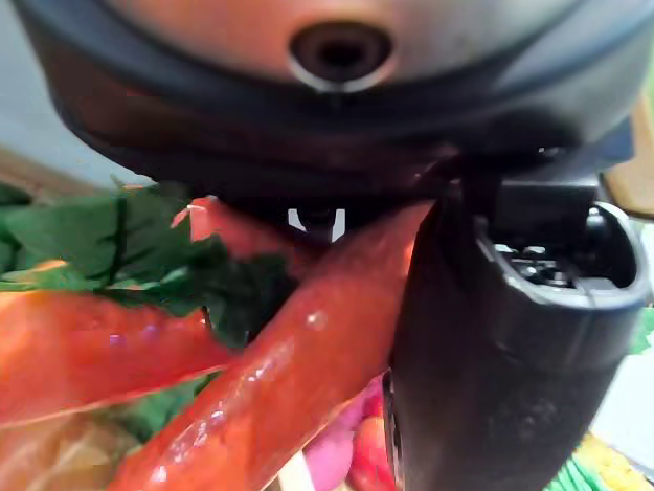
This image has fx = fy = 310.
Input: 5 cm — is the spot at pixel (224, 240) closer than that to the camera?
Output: no
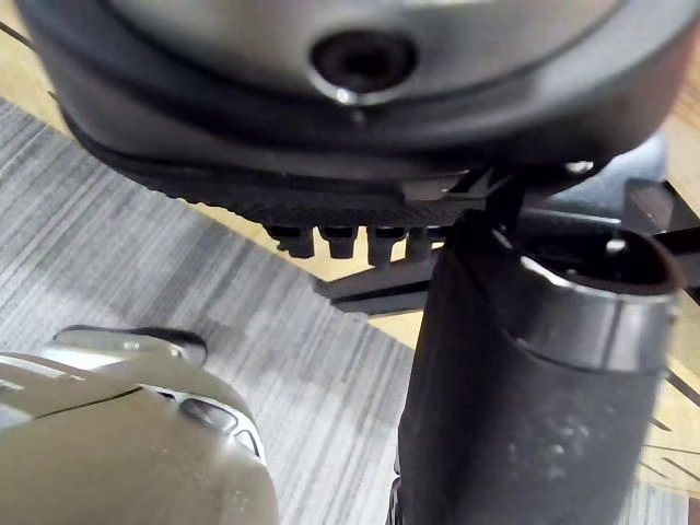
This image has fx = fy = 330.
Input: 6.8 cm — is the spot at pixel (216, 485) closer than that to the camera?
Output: no
